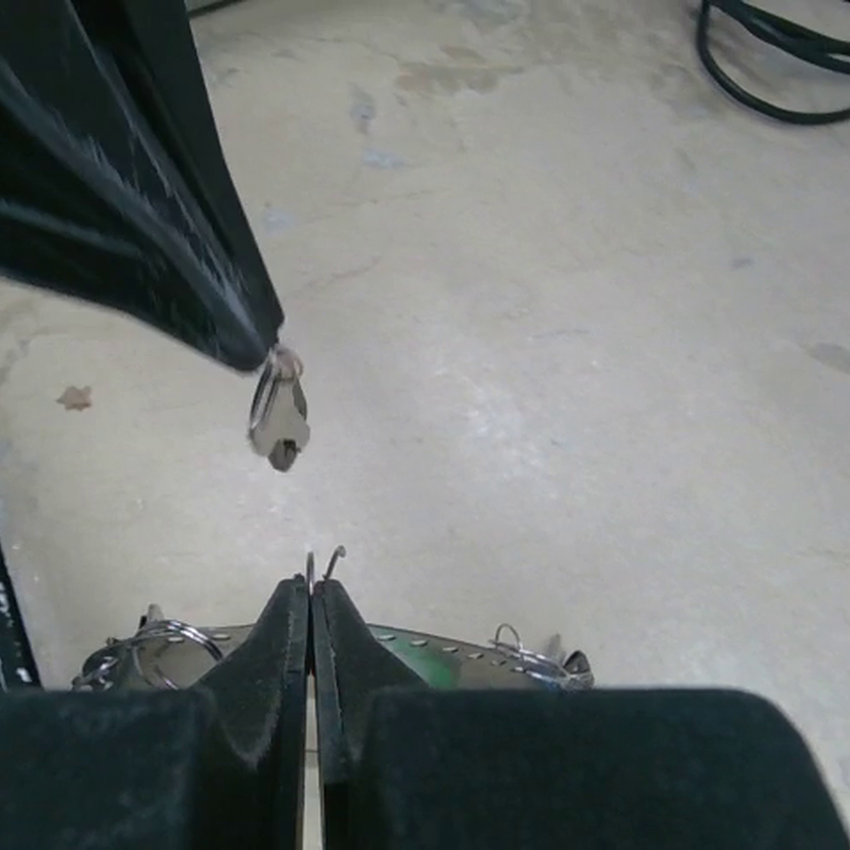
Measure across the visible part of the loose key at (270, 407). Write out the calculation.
True size ~ 1.4 cm
Endpoints: (250, 407), (307, 407)
Size in the image = 307 - 250 = 57 px
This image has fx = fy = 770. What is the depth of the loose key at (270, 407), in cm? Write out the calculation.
Distance from the camera = focal length * true size / size in the image = 770 * 1.4 / 57 = 18.9 cm
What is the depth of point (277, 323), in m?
0.16
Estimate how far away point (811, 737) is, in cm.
27.4
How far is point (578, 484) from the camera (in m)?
0.33
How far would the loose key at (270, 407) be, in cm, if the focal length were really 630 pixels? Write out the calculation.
Distance from the camera = focal length * true size / size in the image = 630 * 1.4 / 57 = 15.5 cm
